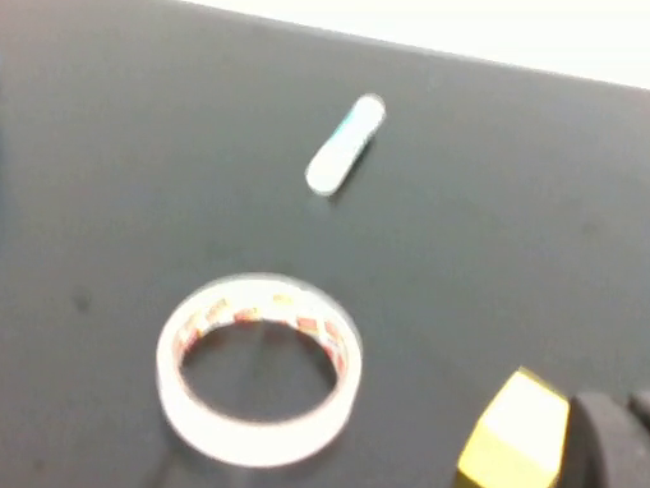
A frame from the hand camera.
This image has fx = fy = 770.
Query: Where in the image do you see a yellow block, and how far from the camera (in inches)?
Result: column 513, row 445, 12.2 inches
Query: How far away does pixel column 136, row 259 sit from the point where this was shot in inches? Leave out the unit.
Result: 15.5
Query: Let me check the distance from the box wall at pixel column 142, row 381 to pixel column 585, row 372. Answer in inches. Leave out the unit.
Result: No box wall in this image
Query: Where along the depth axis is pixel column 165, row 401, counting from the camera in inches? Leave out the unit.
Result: 12.9
